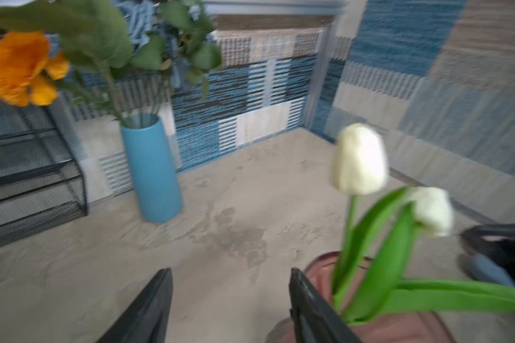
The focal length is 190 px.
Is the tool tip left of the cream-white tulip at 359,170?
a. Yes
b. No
a
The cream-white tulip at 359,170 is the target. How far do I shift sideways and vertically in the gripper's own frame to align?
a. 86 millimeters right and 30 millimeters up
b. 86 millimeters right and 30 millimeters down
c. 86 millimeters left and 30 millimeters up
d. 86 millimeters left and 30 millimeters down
a
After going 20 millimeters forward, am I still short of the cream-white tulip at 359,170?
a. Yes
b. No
a
